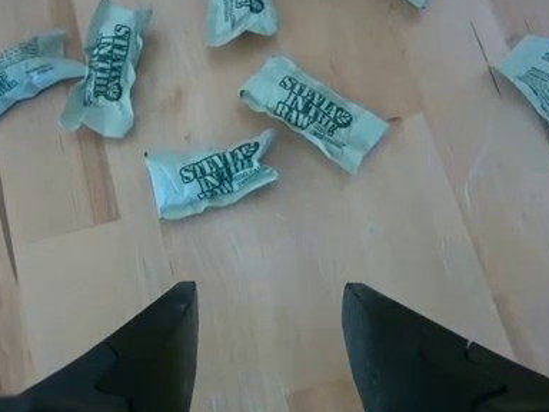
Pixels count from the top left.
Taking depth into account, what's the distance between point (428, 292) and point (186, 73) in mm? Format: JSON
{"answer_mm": 130}
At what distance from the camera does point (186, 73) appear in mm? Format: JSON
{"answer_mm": 193}
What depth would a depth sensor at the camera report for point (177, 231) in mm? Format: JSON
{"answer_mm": 177}
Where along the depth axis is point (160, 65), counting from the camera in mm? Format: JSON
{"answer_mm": 193}
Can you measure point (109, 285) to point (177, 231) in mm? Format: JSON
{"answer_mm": 33}
